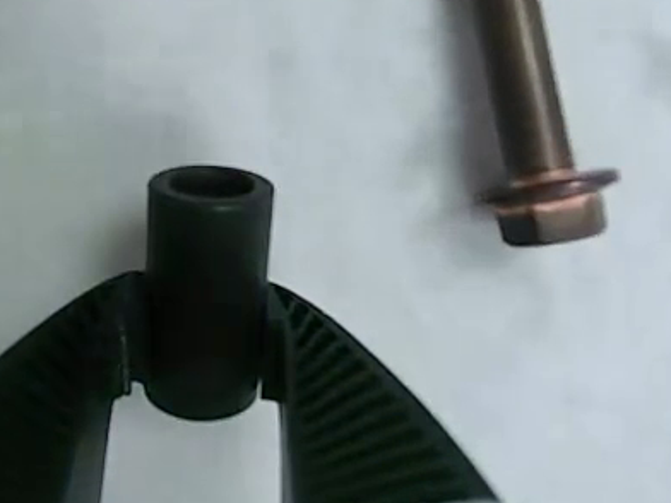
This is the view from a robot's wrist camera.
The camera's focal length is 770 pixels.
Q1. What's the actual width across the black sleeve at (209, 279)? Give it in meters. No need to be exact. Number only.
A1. 0.02

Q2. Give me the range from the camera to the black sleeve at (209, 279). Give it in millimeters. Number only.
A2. 117

